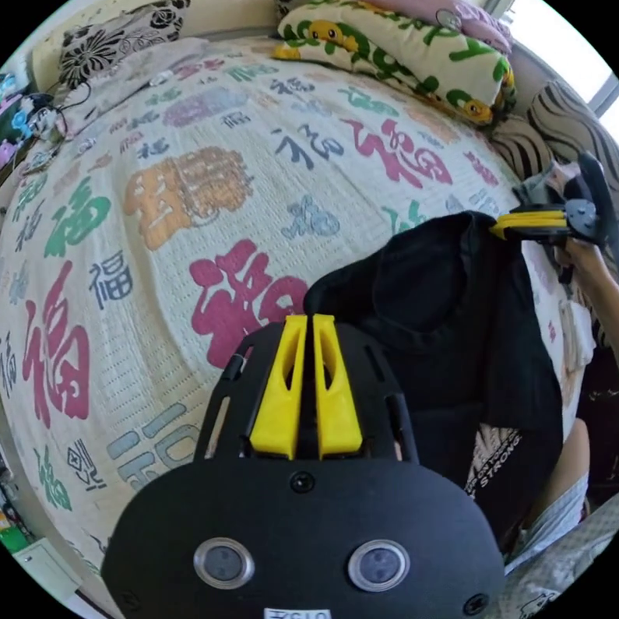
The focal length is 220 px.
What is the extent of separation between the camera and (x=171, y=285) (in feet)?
0.712

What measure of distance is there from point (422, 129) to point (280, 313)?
0.615 meters

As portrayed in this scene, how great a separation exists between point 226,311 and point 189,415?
11.9cm

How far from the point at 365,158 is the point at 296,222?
0.656 ft

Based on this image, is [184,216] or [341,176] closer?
[184,216]

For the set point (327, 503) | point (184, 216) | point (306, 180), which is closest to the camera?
point (327, 503)

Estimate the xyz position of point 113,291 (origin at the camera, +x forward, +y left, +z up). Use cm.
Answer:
(20.8, 24.8, 2.3)

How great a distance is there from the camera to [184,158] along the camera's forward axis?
272 millimetres

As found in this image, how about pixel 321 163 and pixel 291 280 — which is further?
pixel 321 163

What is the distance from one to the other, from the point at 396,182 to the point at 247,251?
276 mm

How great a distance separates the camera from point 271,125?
0.318 metres

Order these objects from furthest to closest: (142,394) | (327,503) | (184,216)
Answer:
(184,216) > (142,394) > (327,503)

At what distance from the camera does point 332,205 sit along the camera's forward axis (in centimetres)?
28.3

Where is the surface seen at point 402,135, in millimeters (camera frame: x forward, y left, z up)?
(378, -212, 395)

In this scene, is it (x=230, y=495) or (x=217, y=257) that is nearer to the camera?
(x=230, y=495)

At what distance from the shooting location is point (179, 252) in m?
0.229

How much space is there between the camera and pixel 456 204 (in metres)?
0.341

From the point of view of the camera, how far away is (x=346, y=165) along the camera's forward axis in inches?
12.20

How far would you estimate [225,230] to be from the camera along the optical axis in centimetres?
24.9

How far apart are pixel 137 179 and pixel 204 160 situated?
118 mm

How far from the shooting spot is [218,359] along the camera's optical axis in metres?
0.210

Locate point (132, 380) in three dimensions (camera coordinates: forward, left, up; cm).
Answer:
(18.9, 19.8, -7.9)

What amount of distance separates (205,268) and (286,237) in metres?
0.104
